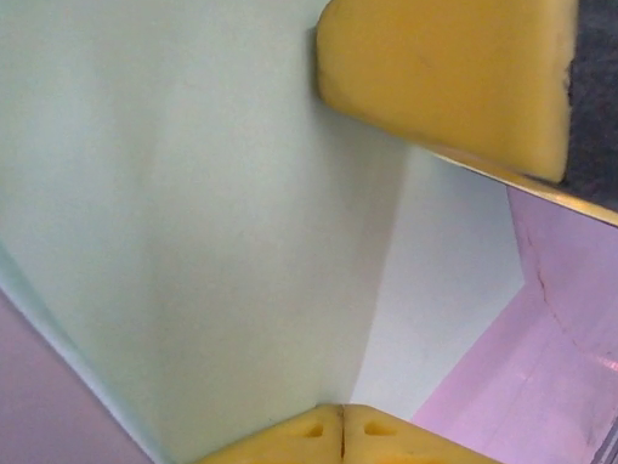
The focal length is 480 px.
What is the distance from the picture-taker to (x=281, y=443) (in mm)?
74

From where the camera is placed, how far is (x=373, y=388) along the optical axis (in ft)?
0.324

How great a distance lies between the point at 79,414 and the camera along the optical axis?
2.45 inches

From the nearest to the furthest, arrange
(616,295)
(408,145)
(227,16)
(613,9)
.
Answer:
(613,9), (227,16), (408,145), (616,295)

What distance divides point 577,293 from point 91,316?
0.519 feet

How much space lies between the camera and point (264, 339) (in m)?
0.079

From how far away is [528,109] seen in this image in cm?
4.9

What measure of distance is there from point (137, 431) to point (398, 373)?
57 millimetres

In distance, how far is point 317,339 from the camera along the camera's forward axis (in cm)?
8.6

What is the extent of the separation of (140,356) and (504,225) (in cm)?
9.5

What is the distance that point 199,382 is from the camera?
0.238 feet

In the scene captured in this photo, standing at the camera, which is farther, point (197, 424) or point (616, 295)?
point (616, 295)

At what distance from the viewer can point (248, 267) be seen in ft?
0.246

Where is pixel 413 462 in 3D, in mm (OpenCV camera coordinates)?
(15, 34, 68)

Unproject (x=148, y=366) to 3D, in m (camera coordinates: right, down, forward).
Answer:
(-0.022, 0.019, 0.067)

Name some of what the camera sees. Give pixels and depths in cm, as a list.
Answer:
- paper (190, 205): 6.7 cm

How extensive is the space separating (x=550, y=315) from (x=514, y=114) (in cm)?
12.2

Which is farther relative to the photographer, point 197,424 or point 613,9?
point 197,424
